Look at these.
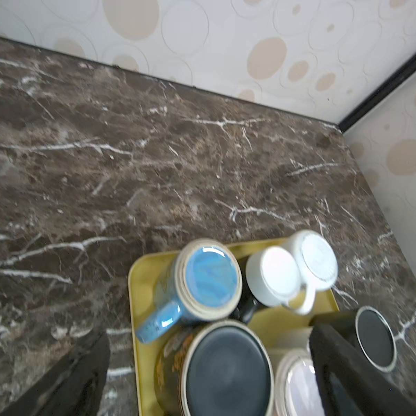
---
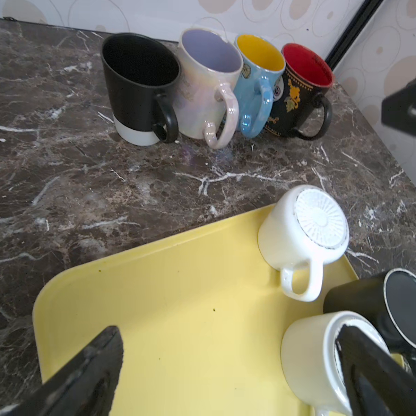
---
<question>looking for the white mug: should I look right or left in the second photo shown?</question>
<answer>Right</answer>
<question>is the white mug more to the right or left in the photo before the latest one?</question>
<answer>Right</answer>
